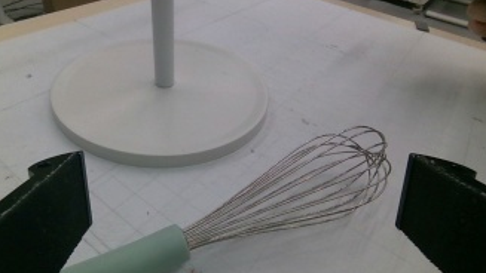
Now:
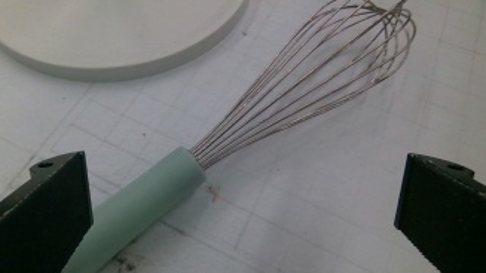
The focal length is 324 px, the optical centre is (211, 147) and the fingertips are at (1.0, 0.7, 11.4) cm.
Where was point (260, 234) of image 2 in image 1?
out of view
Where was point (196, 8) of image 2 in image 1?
[217, 125]
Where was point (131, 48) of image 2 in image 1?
[157, 143]
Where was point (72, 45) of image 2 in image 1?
[112, 132]
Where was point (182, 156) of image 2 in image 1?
[173, 232]
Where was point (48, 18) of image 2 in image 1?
[100, 110]
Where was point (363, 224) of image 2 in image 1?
out of view
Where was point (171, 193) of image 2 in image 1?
[155, 263]
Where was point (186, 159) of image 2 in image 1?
[176, 235]
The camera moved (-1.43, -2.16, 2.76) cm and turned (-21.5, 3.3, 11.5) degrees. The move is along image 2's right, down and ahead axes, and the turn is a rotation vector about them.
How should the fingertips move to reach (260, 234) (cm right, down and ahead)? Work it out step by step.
Match in image 1: out of view, so can't triangulate
Estimated depth ≈ 16.6 cm
Right of the camera = (x - centre x) · depth / focal length = (260 - 211) · 16.6 / 324 = 2.5 cm
Down from the camera = (y - centre y) · depth / focal length = (234 - 147) · 16.6 / 324 = 4.5 cm
From the fingertips = (right, down, depth) - fingertips = (2.5, 4.5, 16.6) - (1.0, 0.7, 11.4) = (1.5, 3.8, 5.2) cm
If I closed now, would that point be between the fingertips? no
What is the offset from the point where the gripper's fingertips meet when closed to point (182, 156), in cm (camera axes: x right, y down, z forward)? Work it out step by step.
Match in image 1: (173, 232)
Lens distortion: small
Corrected for the turn = (173, 232) rotated by (21.5, -3.3, -11.5) degrees = (161, 117)
Parallax in y = 117 - 156 = -39 px
Pixels from centre = 117 - 147 = -30 px
Depth = (focal length · move down - pixels from centre · move ahead) / parallax = (324 · (-2.16) - (-30) · 2.76) / (-39) = (-699.84 - (-82.8)) / (-39) = -617.04 / (-39) = 15.8 cm
Right of the camera = (x - centre x) · depth / focal length = (182 - 211) · 15.8 / 324 = -1.4 cm
Down from the camera = (y - centre y) · depth / focal length = (156 - 147) · 15.8 / 324 = 0.4 cm
From the fingertips = (right, down, depth) - fingertips = (-1.4, 0.4, 15.8) - (1.0, 0.7, 11.4) = (-2.4, -0.3, 4.4) cm
If I closed now, would that point be between the fingertips? no
